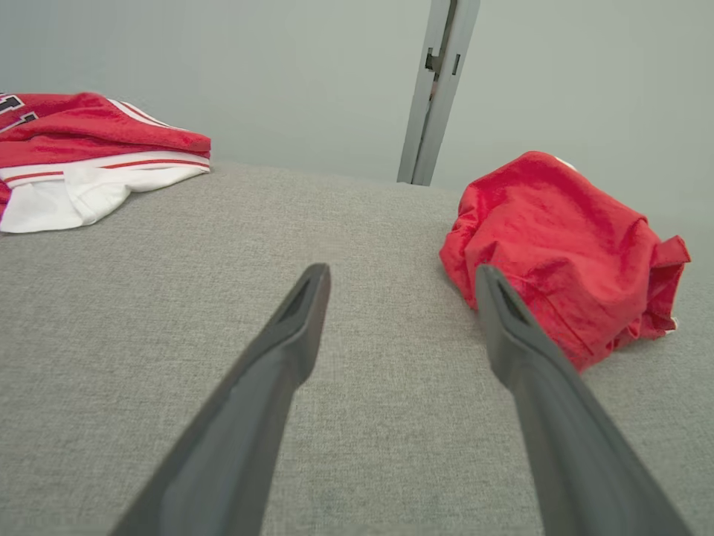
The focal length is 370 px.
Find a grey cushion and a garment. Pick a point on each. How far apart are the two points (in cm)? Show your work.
Grey cushion: pixel (88, 324), depth ≈ 20.5 cm
Garment: pixel (590, 269), depth ≈ 22.0 cm
Difference across the image ≈ 29.7 cm
Depth difference = 22.0 − 20.5 = 1.5 cm
Straight-line distance = √(difference across the image² + depth difference²) = √(29.7² + 1.5²) = 29.7 cm
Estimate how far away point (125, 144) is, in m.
0.337
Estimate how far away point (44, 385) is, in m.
0.174
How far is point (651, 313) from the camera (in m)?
0.250
